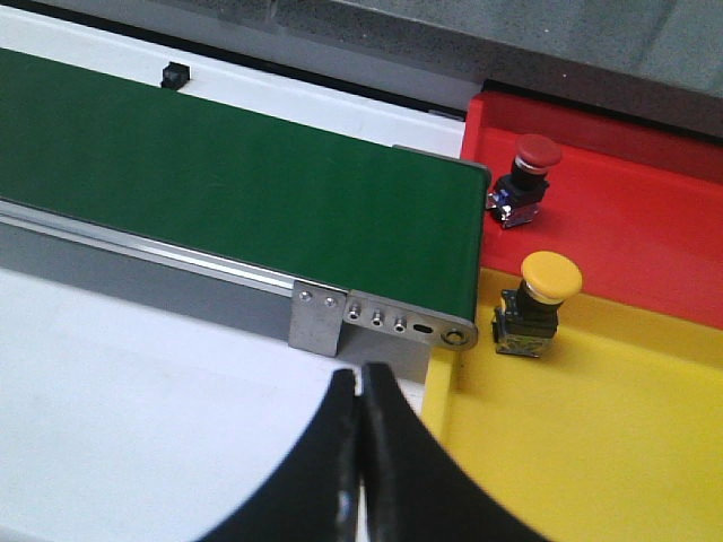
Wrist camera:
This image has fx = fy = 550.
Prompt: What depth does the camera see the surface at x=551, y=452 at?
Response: ~350 millimetres.

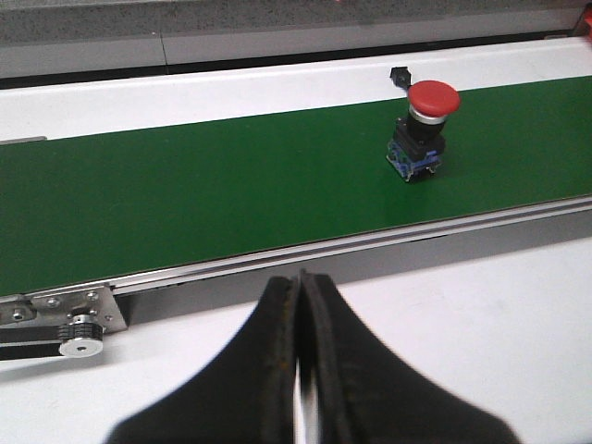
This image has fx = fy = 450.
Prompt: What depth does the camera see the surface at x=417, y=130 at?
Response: ~336 millimetres.

